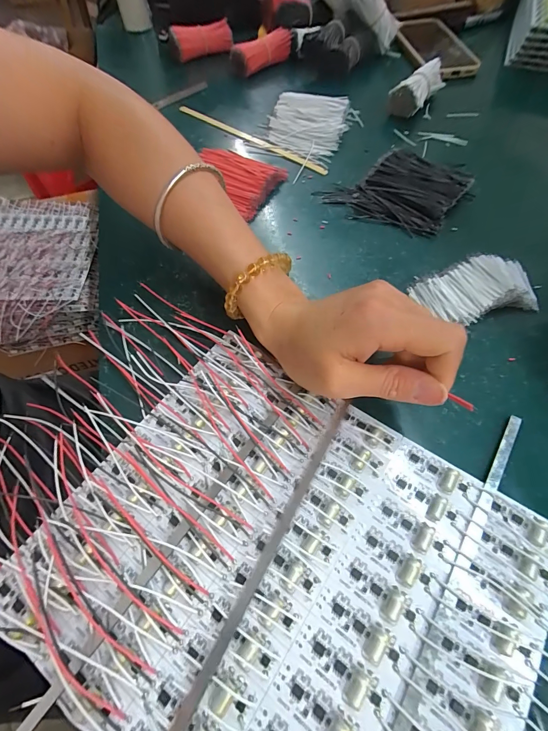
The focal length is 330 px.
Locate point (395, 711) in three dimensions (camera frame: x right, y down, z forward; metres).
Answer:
(0.052, 0.149, 0.142)

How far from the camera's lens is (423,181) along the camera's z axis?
0.304 meters

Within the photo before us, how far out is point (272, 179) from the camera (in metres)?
0.331

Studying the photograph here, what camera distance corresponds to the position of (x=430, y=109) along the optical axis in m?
0.379

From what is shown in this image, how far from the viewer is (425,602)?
16.2 centimetres

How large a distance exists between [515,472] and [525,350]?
9.3cm

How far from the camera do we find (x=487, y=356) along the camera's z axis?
231 millimetres

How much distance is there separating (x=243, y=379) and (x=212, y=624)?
13.1cm

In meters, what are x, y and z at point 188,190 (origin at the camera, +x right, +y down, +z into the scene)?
(-0.054, -0.110, 0.209)

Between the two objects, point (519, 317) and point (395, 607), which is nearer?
point (395, 607)

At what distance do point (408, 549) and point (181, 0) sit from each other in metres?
0.849

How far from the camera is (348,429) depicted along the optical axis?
0.677ft

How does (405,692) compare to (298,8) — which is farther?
(298,8)

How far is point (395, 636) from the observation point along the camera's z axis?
0.513 feet

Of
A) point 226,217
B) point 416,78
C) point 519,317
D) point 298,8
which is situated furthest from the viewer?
point 298,8

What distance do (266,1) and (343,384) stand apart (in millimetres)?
599

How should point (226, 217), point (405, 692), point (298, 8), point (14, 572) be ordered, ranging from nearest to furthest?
1. point (405, 692)
2. point (14, 572)
3. point (226, 217)
4. point (298, 8)

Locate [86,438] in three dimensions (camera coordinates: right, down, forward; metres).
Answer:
(-0.117, 0.046, 0.207)

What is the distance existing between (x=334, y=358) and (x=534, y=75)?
21.07 inches

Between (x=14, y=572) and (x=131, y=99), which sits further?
(x=131, y=99)

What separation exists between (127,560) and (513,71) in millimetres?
661

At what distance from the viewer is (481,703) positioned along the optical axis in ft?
0.468

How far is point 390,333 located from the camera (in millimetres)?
158
